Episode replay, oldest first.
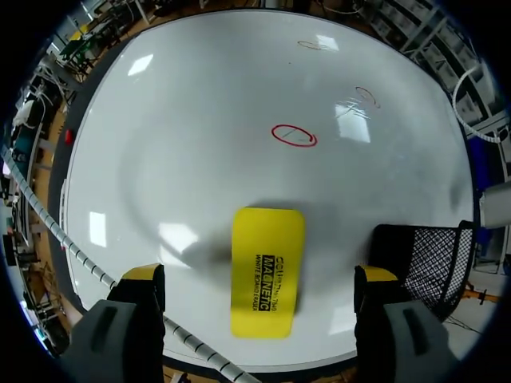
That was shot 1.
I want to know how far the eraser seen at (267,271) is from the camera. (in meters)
0.107
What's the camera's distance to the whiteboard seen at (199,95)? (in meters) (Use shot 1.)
0.149
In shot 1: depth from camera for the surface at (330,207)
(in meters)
0.140
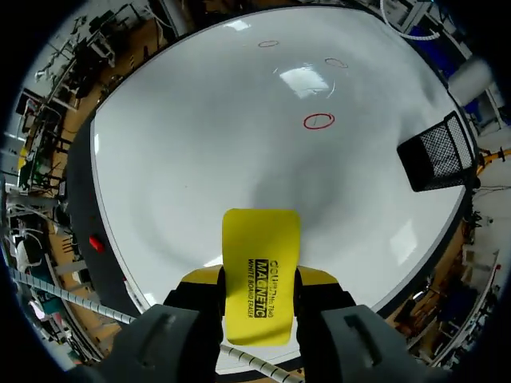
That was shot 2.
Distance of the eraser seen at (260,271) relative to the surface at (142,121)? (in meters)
0.259
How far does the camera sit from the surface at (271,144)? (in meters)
0.179
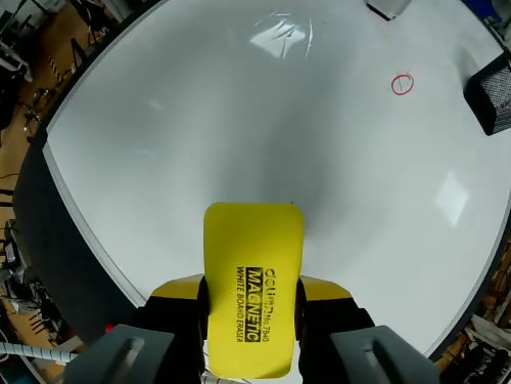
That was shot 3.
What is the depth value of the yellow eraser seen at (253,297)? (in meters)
0.090
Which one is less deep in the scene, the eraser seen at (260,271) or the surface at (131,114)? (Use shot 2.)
eraser seen at (260,271)
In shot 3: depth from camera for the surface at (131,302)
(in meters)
0.173
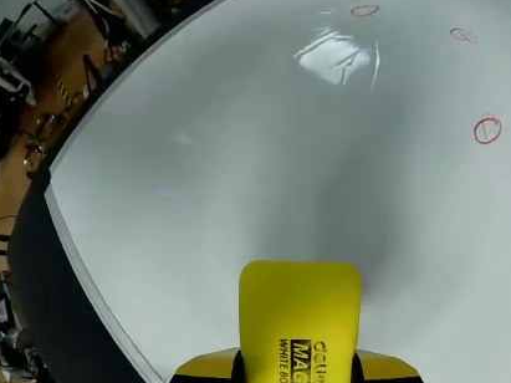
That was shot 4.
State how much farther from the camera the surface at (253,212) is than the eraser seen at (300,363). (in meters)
0.098
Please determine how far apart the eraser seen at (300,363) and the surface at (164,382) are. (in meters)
0.150
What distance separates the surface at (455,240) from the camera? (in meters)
0.139
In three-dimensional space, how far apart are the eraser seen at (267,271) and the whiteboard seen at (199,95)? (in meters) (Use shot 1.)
0.178
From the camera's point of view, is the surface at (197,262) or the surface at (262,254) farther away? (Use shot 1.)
surface at (197,262)
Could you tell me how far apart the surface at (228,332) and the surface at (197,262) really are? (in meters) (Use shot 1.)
0.081
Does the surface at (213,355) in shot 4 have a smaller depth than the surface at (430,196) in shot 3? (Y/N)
Y.
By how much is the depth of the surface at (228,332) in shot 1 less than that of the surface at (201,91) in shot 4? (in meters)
0.093
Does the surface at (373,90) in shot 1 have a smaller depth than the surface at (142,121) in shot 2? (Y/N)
Y.
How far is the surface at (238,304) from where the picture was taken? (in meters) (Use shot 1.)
0.104
